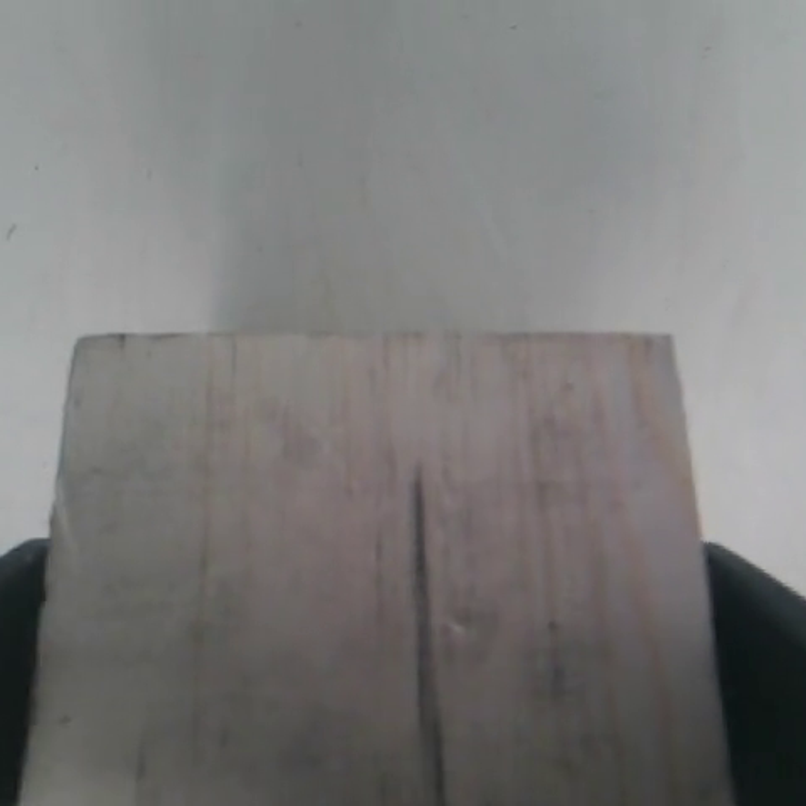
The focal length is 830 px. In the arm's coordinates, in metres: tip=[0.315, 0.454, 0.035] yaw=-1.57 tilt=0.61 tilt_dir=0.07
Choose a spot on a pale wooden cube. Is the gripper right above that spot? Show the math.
Pale wooden cube: pixel (373, 573)
Where the gripper would land: (367, 591)
Error right in the image ≈ 0.001 m
Error up in the image ≈ 0.003 m
Image right, in the arm's axes = (cos(yaw), sin(yaw)) = (cos(-1.57), sin(-1.57)) = (0.001, -1.000)
Image up, in the arm's axes = (-sin(yaw), cos(yaw)) = (1.000, 0.001)
Move = error right * image right + error up * image up = 0.001 * (0.001, -1.000) + 0.003 * (1.000, 0.001) = (0.003, -0.001) m
New position = tip + move = (0.315, 0.454) + (0.003, -0.001) = (0.318, 0.453) m
Length of the move = sqrt(0.003^2 + (-0.001)^2) = 0.003 m
Lined up (within 0.02 m)? 0.003 < 0.02, so yes
